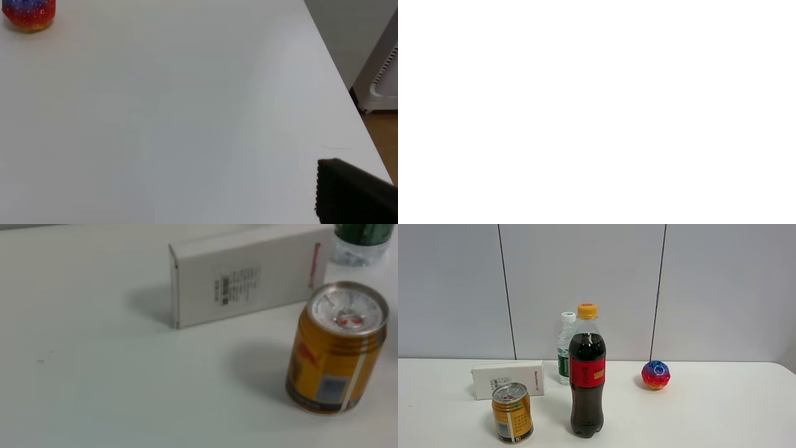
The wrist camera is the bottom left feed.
End to end, the can at (336,349) spans about 10.2 centimetres.
The real-world width of the can at (336,349) is close to 6.0 centimetres.
From the look of it, the can at (336,349) is 38.9 centimetres from the camera.
